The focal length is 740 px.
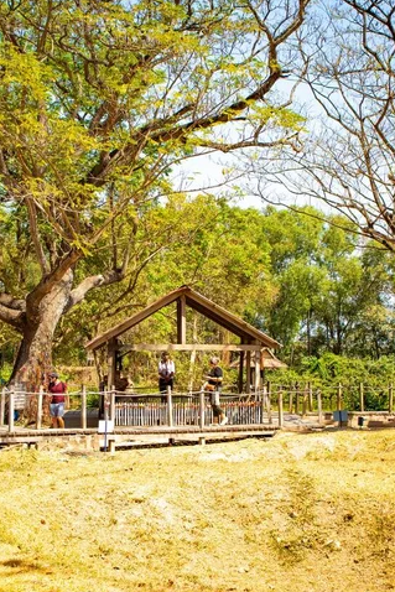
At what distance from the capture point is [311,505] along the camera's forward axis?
1245 centimetres

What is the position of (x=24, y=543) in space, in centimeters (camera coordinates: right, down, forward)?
(-251, 358, 1060)

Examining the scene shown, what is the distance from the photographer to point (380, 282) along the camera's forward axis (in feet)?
186

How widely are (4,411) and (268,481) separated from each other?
9517 millimetres

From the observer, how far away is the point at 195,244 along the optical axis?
30340 millimetres

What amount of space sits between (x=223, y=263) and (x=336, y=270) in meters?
23.3

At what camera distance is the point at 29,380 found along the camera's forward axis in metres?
21.8

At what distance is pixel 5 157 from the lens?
2231 cm

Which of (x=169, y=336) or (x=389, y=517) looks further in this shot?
(x=169, y=336)

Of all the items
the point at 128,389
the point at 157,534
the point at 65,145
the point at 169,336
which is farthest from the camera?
the point at 169,336

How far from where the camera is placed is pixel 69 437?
18.7 meters

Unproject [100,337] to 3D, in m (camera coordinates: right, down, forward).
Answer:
(-2.77, 1.19, 21.06)

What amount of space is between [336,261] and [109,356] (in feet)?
130

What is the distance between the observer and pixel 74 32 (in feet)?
68.6

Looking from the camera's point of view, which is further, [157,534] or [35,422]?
[35,422]

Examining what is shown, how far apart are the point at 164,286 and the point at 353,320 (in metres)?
29.3

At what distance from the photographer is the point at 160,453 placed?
17755mm

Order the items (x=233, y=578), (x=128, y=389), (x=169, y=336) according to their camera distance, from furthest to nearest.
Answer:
(x=169, y=336) → (x=128, y=389) → (x=233, y=578)

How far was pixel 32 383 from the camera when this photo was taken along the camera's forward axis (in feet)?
71.5

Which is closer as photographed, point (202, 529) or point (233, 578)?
point (233, 578)

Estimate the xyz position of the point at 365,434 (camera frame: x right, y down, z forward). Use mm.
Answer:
(4356, 3574, 19177)

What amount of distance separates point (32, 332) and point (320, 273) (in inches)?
1482

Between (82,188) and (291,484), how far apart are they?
33.5 ft
